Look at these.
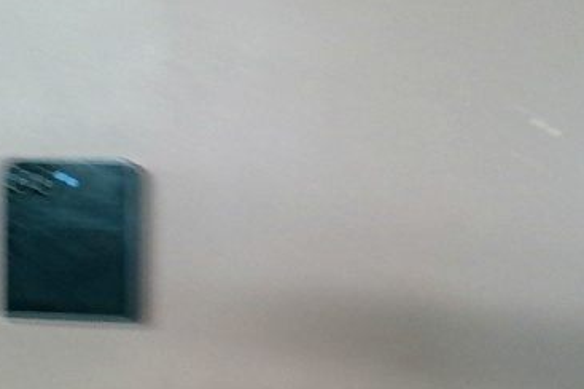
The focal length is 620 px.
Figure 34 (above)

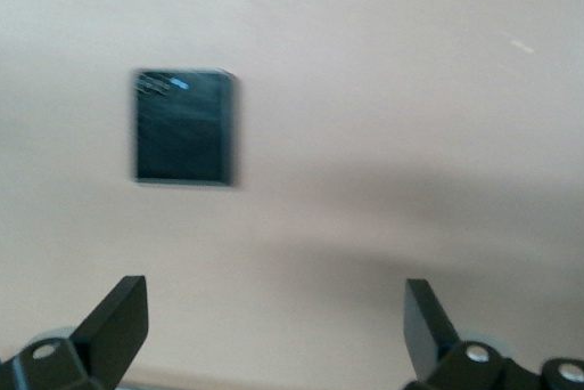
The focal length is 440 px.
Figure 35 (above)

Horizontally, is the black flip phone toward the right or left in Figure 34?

Left

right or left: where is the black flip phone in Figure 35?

Left

